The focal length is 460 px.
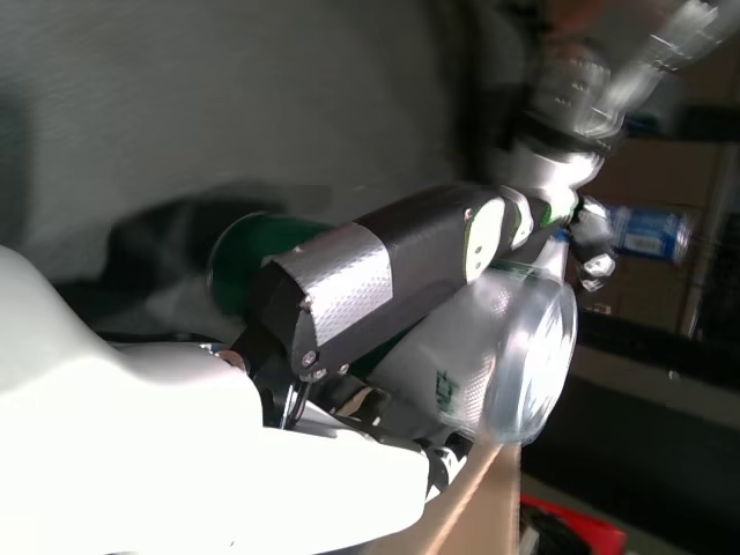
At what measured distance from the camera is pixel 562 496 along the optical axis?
9.285 ft

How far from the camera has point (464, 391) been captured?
0.401 feet

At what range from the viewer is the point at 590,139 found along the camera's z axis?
29.0 centimetres

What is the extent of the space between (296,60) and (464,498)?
21.6cm

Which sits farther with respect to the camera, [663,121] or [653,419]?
[653,419]

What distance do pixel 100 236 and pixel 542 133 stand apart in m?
0.265

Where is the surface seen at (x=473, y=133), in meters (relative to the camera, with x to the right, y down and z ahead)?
(0.073, -0.108, 0.334)

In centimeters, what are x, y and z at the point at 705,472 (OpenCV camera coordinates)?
(166.9, 96.6, 226.6)

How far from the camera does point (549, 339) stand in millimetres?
130

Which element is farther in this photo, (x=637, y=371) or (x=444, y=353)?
(x=637, y=371)

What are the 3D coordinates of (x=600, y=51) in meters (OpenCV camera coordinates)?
(0.129, -0.130, 0.257)

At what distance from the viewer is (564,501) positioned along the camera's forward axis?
2769 mm

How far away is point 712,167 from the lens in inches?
64.13

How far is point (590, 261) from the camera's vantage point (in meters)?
0.371

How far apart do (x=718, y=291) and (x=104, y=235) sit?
2261mm

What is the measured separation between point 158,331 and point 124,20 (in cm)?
10.6

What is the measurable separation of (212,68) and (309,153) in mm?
58

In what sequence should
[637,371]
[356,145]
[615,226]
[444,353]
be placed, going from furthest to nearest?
[637,371], [615,226], [356,145], [444,353]

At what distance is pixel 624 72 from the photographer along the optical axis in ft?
0.845

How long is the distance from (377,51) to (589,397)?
267.5cm

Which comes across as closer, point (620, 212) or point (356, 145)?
point (356, 145)

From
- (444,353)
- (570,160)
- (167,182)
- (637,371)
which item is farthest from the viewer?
(637,371)

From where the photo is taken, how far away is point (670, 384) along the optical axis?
218.0 cm
